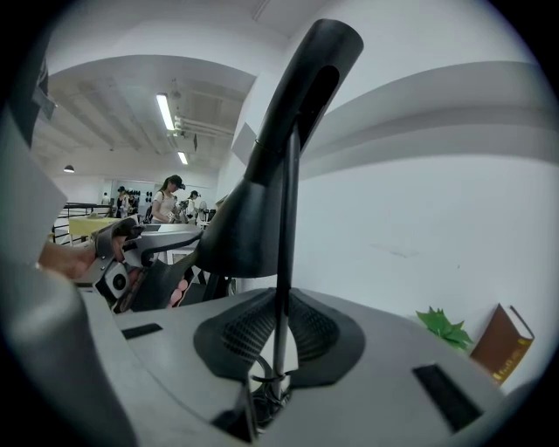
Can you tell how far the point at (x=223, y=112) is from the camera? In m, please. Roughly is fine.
2.07

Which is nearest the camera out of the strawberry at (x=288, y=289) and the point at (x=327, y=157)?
Not in frame.

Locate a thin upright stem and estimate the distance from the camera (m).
(x=287, y=228), 0.11 m

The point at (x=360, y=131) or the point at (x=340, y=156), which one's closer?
point at (x=360, y=131)

